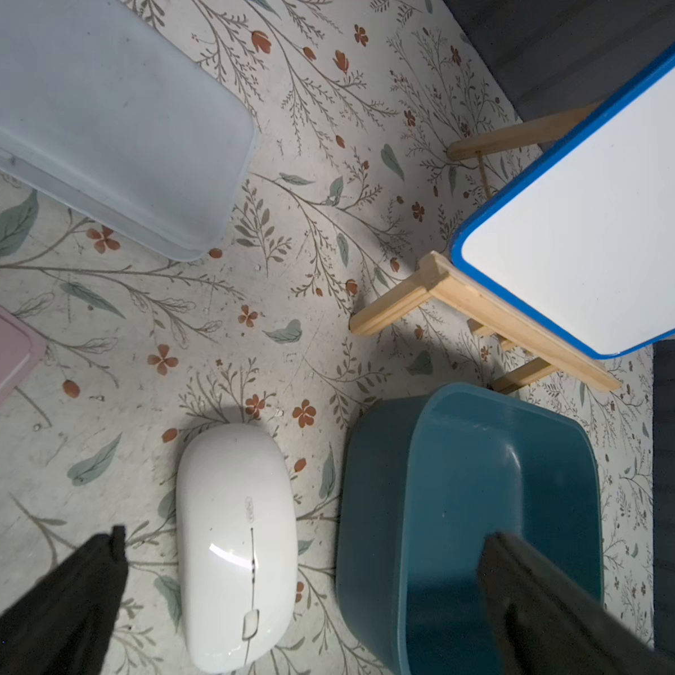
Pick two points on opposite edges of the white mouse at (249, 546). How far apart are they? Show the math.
Actual size ≈ 5.7 cm
Edge pixels: (178, 551), (296, 544)
Size in pixels = √((296 − 178)² + (551 − 544)²) = 118 px
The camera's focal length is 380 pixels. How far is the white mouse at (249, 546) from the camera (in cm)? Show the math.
Distance from the camera = focal length × actual size / size in pixels = 380 × 5.7 / 118 = 18.4 cm
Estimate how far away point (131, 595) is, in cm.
17.5
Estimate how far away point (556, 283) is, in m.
0.23
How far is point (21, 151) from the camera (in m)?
0.15
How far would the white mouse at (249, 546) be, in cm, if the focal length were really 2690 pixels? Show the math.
Distance from the camera = focal length × actual size / size in pixels = 2690 × 5.7 / 118 = 129.9 cm
